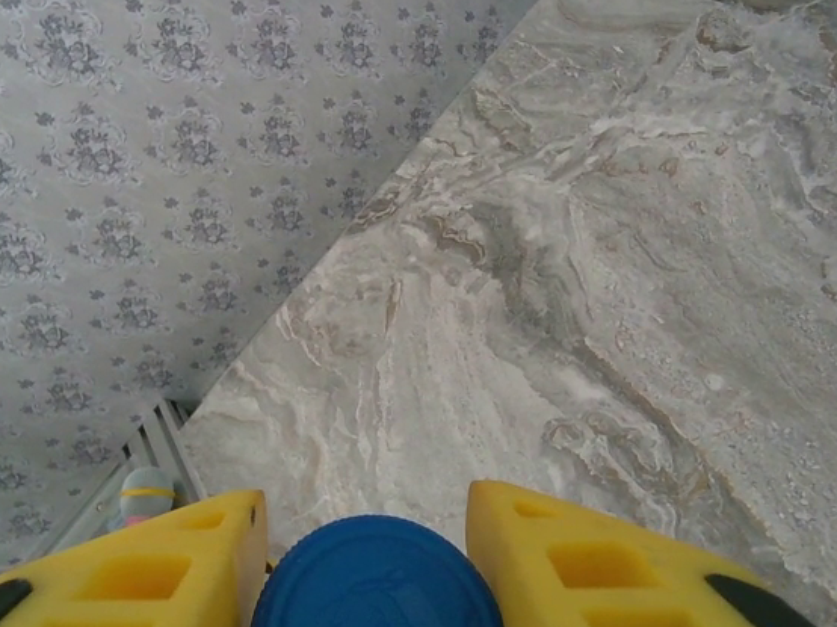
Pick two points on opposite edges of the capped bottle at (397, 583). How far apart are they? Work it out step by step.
True size ≈ 2.8 cm
Opposite edges: (266, 583), (485, 583)
Size in pixels = 485 - 266 = 219 px
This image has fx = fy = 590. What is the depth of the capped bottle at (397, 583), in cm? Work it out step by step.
Depth = focal length * true size / size in pixels = 590 * 2.8 / 219 = 7.5 cm
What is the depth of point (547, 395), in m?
0.418
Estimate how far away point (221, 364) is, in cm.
69.8
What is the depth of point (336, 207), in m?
0.669
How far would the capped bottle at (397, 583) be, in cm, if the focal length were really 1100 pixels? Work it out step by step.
Depth = focal length * true size / size in pixels = 1100 * 2.8 / 219 = 14.1 cm
